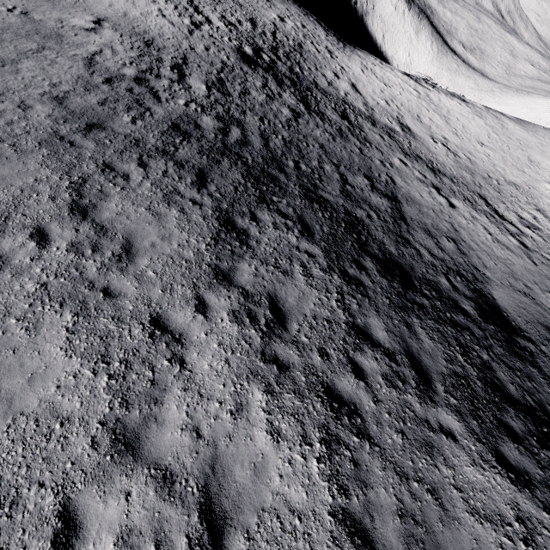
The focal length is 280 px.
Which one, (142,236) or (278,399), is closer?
(278,399)

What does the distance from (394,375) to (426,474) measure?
2.08 m

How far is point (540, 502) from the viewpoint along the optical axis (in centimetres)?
574

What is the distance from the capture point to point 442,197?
17938mm

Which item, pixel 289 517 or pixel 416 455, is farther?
pixel 416 455

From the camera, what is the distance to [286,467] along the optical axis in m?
4.90

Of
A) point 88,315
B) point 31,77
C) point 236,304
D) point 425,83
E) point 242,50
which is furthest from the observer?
point 425,83

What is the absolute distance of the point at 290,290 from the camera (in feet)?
25.7

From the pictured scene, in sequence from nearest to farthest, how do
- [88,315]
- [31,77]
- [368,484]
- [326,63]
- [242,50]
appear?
[368,484] → [88,315] → [31,77] → [242,50] → [326,63]

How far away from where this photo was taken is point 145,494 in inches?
165

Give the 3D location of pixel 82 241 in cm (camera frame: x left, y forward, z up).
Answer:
(470, 670, 83)

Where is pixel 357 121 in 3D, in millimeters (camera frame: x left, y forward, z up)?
(-6309, 21141, 11793)

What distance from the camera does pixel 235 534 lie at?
4.15 m

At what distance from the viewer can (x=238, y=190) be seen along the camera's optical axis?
10242 millimetres

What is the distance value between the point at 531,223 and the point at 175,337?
80.7 feet

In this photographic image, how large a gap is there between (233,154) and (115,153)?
178 inches

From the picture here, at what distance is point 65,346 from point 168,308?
1952 millimetres

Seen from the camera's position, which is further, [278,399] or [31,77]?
[31,77]

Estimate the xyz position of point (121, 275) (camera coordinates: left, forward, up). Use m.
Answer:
(3.61, 6.47, -0.01)

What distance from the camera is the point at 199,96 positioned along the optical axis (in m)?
13.9

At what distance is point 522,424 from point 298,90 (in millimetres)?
22231

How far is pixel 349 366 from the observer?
266 inches

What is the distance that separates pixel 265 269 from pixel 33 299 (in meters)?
5.28
